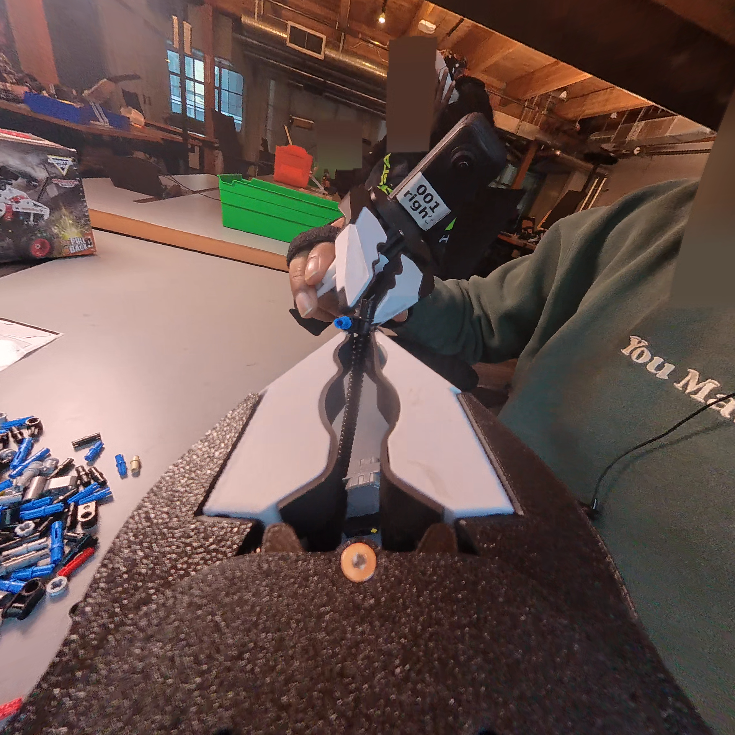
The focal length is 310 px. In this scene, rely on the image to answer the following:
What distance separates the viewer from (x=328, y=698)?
0.128ft

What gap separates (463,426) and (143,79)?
18.383 feet

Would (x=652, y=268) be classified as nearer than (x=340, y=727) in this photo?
No

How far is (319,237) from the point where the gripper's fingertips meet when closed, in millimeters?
102

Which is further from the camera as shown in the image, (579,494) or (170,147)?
(170,147)

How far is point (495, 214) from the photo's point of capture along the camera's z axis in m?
1.07

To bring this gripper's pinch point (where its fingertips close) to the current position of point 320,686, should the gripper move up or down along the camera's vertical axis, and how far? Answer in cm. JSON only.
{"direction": "down", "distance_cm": 5.5}

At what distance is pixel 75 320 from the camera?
1.130ft

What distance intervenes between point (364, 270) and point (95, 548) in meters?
0.22

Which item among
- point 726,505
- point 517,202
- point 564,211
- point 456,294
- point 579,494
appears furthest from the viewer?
point 564,211

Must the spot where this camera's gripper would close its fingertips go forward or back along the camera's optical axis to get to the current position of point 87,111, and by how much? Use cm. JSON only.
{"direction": "forward", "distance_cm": 215.4}

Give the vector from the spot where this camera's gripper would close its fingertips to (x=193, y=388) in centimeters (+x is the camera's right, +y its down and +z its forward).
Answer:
(-17.0, 3.5, 14.9)

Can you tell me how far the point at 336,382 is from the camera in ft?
0.33

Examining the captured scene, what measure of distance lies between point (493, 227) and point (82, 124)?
9.559ft

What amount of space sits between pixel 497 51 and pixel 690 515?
659.6 cm

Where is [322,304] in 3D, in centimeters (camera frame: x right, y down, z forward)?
(-3.8, -5.3, 25.9)

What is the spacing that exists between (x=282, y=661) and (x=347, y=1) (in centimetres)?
681.6

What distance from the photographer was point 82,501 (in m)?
0.19

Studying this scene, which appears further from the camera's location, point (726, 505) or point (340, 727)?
point (726, 505)

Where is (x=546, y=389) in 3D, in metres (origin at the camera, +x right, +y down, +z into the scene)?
(0.166, 0.020, 0.287)

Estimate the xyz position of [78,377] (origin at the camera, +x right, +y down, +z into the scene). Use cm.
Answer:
(-26.0, 0.9, 27.7)

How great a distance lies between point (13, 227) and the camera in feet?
1.29

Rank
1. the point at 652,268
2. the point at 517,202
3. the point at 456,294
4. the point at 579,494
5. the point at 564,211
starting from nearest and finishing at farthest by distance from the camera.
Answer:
the point at 579,494 < the point at 652,268 < the point at 456,294 < the point at 517,202 < the point at 564,211

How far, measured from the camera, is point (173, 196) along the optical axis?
0.89 metres

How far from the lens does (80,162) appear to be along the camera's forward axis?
2269 millimetres

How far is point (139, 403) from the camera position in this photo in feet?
0.89

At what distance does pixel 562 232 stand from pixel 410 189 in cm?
21.5
